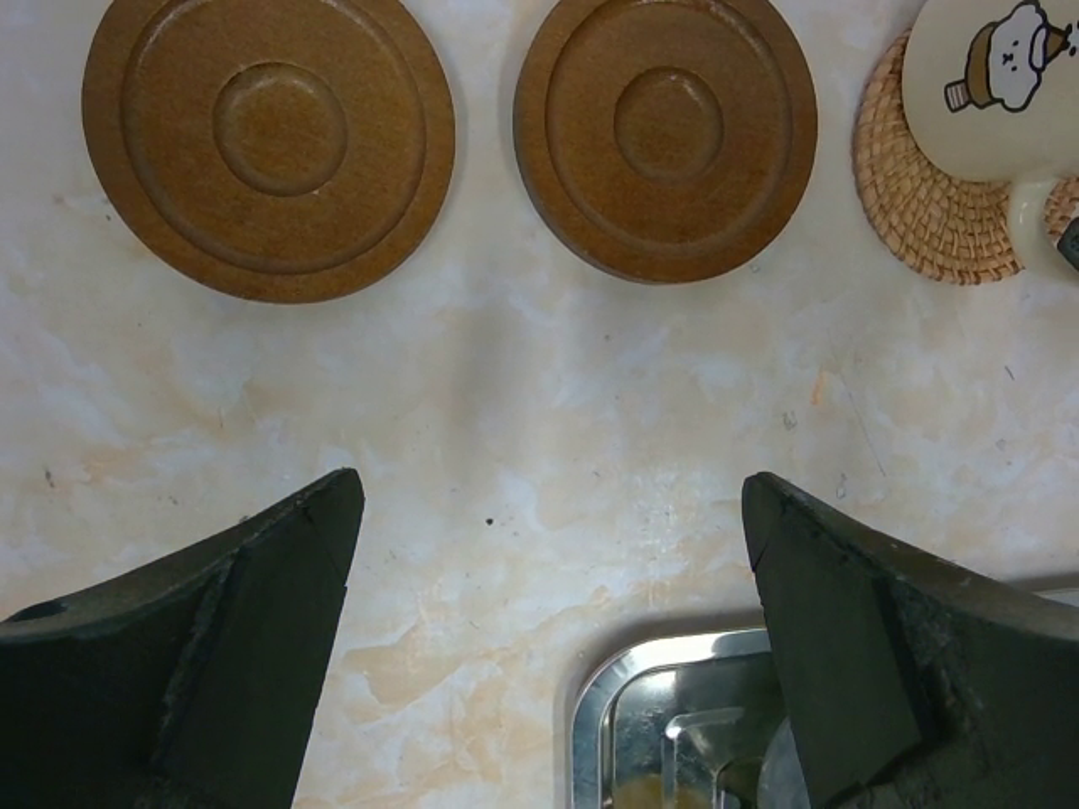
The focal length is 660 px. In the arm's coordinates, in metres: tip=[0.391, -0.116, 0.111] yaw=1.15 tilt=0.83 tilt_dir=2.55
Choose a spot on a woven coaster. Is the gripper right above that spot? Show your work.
Woven coaster: at (919, 194)
Where the gripper would land: (508, 443)
Gap right in the image ≈ 0.161 m
Gap up in the image ≈ 0.095 m
Image right, in the arm's axes = (cos(yaw), sin(yaw)) = (cos(1.15), sin(1.15)) = (0.408, 0.913)
Image up, in the arm's axes = (-sin(yaw), cos(yaw)) = (-0.913, 0.408)
Move = gap right × image right + gap up × image up = 0.161 × (0.408, 0.913) + 0.095 × (-0.913, 0.408) = (-0.021, 0.186) m
Target = tip + move = (0.391, -0.116) + (-0.021, 0.186) = (0.370, 0.070) m
Distance to move = √((-0.021)² + 0.186²) = 0.187 m
Lined up (within 0.02 m)? 0.187 ≥ 0.02, so no
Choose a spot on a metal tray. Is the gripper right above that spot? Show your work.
Metal tray: at (609, 700)
Where the gripper would land: (508, 443)
Gap right in the image ≈ 0.037 m
Gap up in the image ≈ -0.099 m
Image right, in the arm's axes = (cos(yaw), sin(yaw)) = (cos(1.15), sin(1.15)) = (0.408, 0.913)
Image up, in the arm's axes = (-sin(yaw), cos(yaw)) = (-0.913, 0.408)
Move = gap right × image right + gap up × image up = 0.037 × (0.408, 0.913) + (-0.099) × (-0.913, 0.408) = (0.105, -0.007) m
Target = tip + move = (0.391, -0.116) + (0.105, -0.007) = (0.496, -0.123) m
Distance to move = √(0.105² + (-0.007)²) = 0.105 m
Lined up (within 0.02 m)? 0.105 ≥ 0.02, so no
